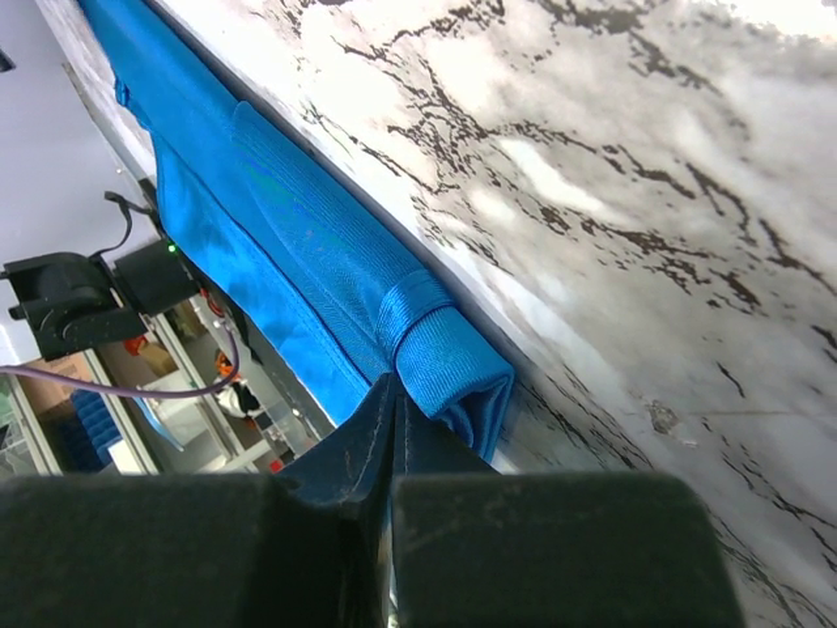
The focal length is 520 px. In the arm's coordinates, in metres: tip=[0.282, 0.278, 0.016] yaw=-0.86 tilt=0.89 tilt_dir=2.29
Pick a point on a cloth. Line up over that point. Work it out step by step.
Cloth: at (344, 301)
Going straight down, the gripper lands at: (417, 373)
Error right in the picture ~ -0.015 m
Error up in the picture ~ 0.027 m
Picture right, in the arm's axes = (cos(yaw), sin(yaw)) = (cos(-0.86), sin(-0.86)) = (0.652, -0.758)
Picture up, in the arm's axes = (-sin(yaw), cos(yaw)) = (0.758, 0.652)
Move = error right * picture right + error up * picture up = -0.015 * (0.652, -0.758) + 0.027 * (0.758, 0.652) = (0.011, 0.029) m
New position = tip + move = (0.282, 0.278) + (0.011, 0.029) = (0.293, 0.307) m
Length of the move = sqrt(0.011**2 + 0.029**2) = 0.031 m
Already lined up (within 0.02 m)? 0.031 >= 0.02, so no
